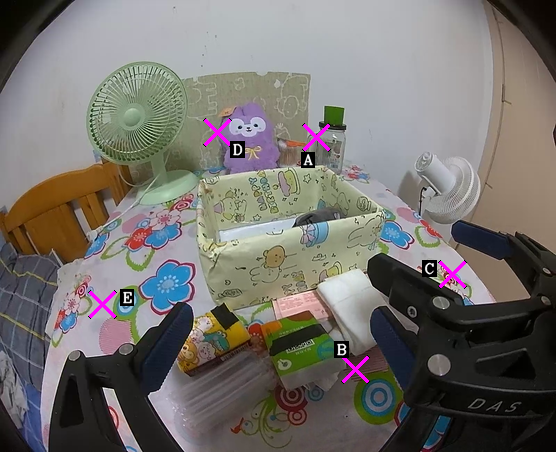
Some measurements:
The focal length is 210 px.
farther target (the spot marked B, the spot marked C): The spot marked C
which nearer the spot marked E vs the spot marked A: The spot marked E
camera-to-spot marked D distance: 532 millimetres
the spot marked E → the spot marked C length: 542 millimetres
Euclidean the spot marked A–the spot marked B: 523 millimetres
